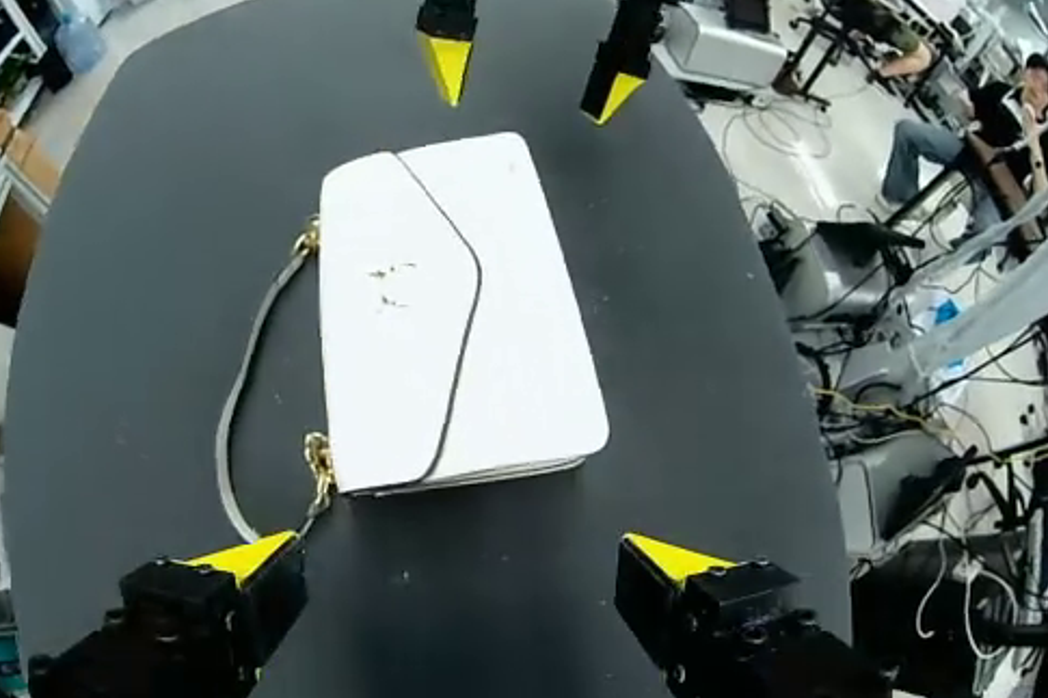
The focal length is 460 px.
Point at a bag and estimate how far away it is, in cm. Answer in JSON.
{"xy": [450, 314], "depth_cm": 23.1}
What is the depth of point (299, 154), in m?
0.334
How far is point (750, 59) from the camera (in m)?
1.193
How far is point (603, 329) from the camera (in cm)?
28.6
